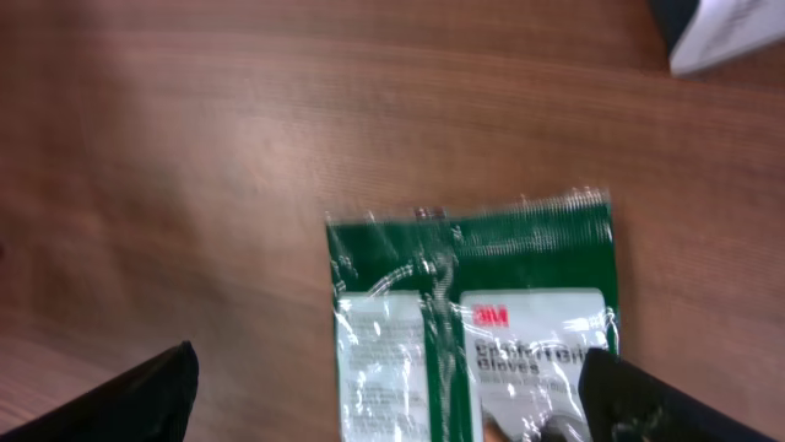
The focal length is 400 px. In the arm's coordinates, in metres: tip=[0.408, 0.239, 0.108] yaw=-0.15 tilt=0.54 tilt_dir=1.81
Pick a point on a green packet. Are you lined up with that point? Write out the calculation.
Green packet: pixel (475, 295)
Going straight down, the gripper lands at: (435, 305)
Gap right in the picture ≈ 0.018 m
Gap up in the picture ≈ 0.006 m
Picture right, in the arm's axes = (cos(yaw), sin(yaw)) = (cos(-0.15), sin(-0.15)) = (0.989, -0.149)
Picture up, in the arm's axes = (-sin(yaw), cos(yaw)) = (0.149, 0.989)
Move = gap right × picture right + gap up × picture up = 0.018 × (0.989, -0.149) + 0.006 × (0.149, 0.989) = (0.019, 0.003) m
Target = tip + move = (0.408, 0.239) + (0.019, 0.003) = (0.427, 0.242) m
Length of the move = √(0.019² + 0.003²) = 0.019 m
Lined up (within 0.02 m)? 0.019 < 0.02, so yes
